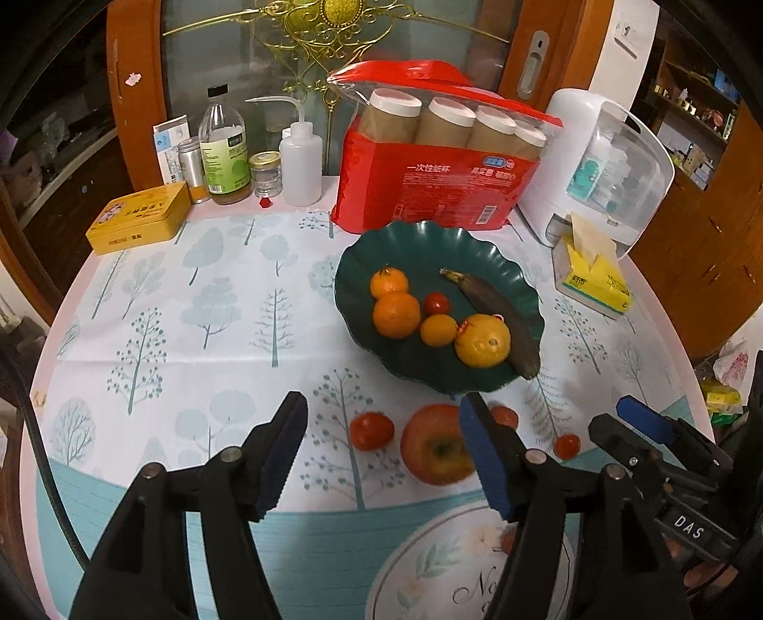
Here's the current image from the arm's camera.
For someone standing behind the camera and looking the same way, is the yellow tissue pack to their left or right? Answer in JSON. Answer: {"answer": "right"}
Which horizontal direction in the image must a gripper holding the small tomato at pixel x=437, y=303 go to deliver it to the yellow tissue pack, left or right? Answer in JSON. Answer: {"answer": "right"}
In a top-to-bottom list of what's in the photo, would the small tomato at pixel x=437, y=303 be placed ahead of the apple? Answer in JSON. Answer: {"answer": "yes"}
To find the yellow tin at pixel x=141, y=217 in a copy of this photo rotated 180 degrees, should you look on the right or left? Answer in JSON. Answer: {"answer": "right"}
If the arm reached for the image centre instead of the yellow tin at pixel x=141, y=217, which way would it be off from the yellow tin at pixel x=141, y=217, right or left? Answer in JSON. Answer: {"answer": "right"}
